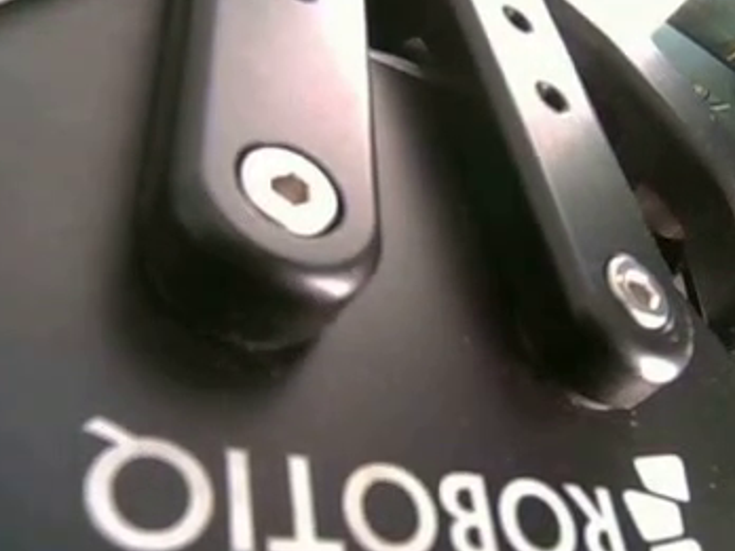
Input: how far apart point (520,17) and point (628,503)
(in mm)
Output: 65mm
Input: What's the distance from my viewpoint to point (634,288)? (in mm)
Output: 84mm
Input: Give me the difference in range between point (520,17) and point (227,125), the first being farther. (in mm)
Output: 39mm
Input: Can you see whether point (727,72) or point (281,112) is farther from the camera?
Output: point (727,72)
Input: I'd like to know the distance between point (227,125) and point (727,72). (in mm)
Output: 1283mm
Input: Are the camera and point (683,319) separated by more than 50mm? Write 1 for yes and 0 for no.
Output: 1
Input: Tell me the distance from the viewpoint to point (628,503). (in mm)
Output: 78mm
